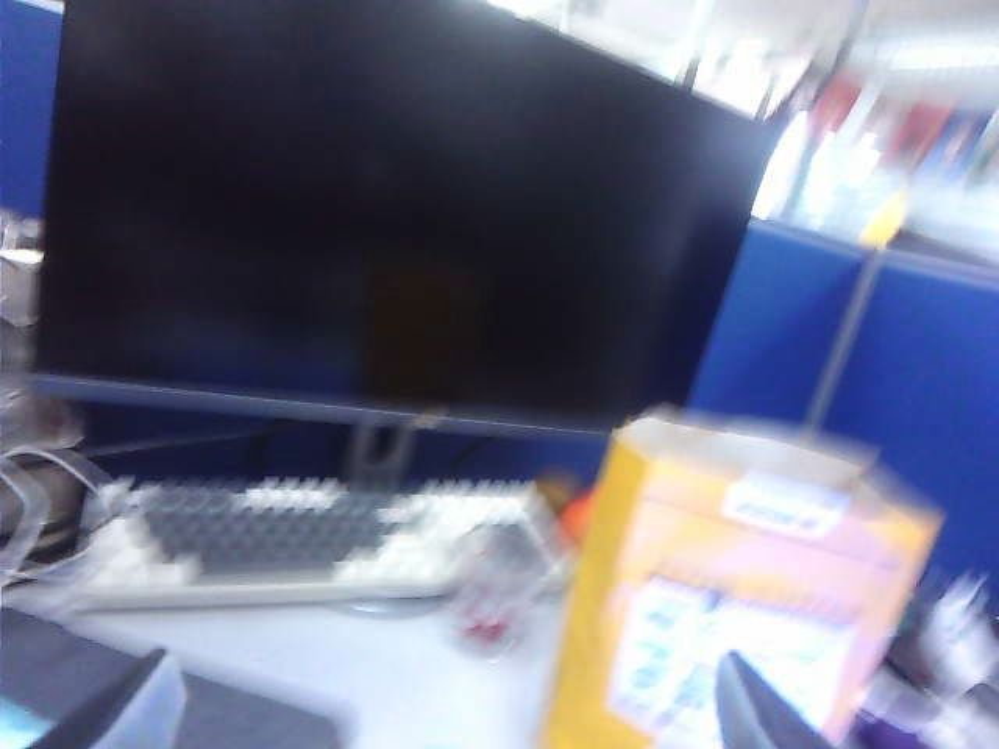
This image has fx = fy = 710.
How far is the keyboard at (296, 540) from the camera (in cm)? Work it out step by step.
True size: about 43.3 cm
Edge pixels: (89, 548), (555, 531)
Size in the image = sqrt((555 - 89)^2 + (548 - 531)^2) = 466 px
Distance = focal length * true size / size in the image = 710 * 43.3 / 466 = 66.0 cm
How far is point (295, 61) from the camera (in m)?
0.512
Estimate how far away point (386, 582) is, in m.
0.629
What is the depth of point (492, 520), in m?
0.756
